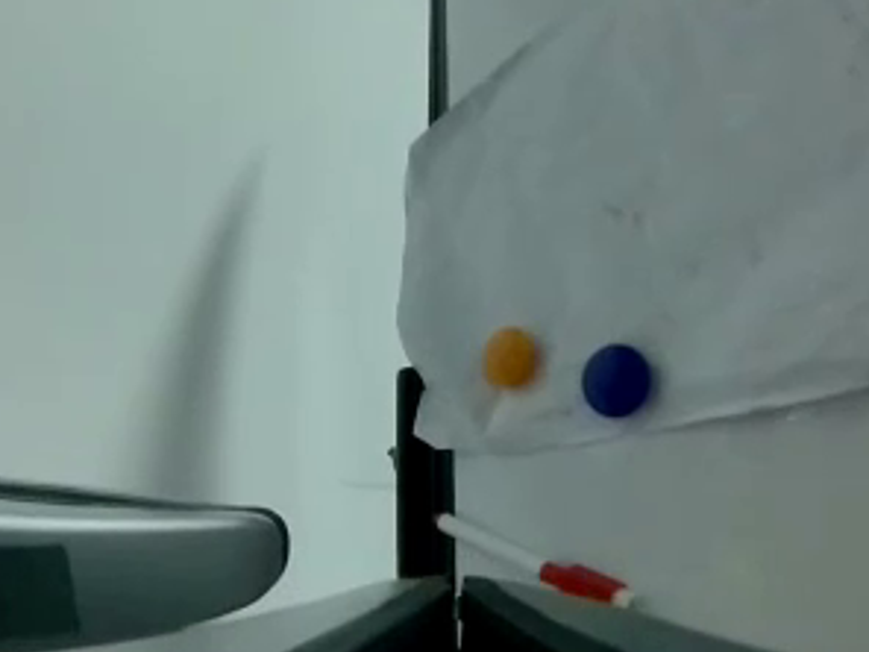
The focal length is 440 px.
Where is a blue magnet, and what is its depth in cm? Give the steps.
Location: (617, 380)
Endpoints: (591, 406), (641, 356)
Apparent size = sqrt((641 - 591)^2 + (406 - 356)^2) = 71 px
Physical size: about 2.7 cm
Distance = focal length * physical size / apparent size = 440 * 2.7 / 71 = 16.7 cm
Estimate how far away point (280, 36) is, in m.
0.613
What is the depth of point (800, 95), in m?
0.113
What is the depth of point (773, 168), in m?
0.123
